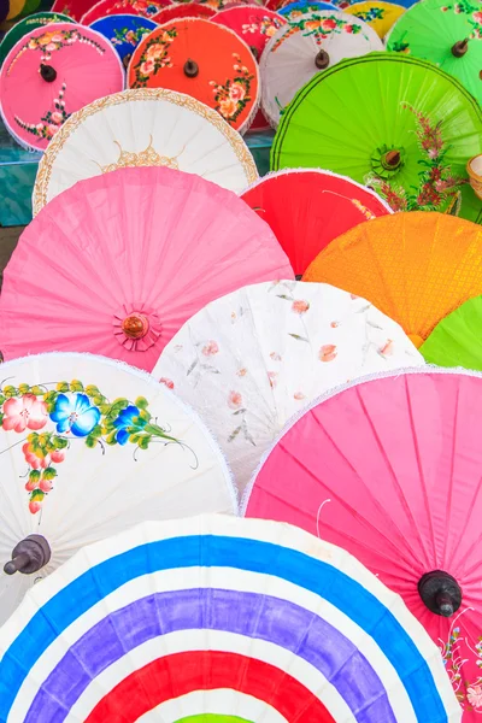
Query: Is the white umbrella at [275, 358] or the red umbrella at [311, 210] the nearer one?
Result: the white umbrella
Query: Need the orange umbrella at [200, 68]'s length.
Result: 0.59 metres
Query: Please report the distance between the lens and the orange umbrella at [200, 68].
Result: 4.10 metres
